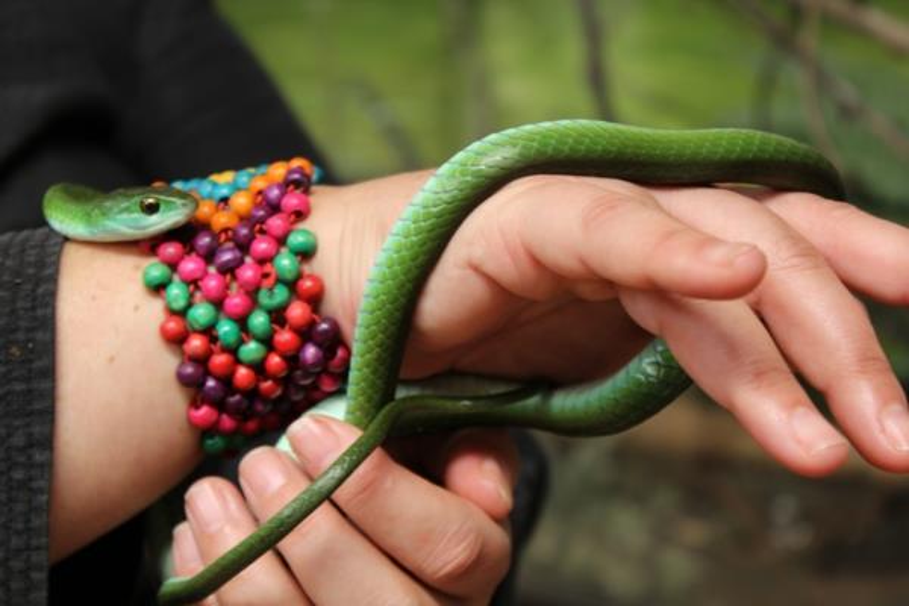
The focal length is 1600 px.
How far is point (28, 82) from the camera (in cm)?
43.6
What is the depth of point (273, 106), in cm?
49.5
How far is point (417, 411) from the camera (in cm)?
36.7
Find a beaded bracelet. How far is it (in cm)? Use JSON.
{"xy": [246, 303], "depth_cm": 35.8}
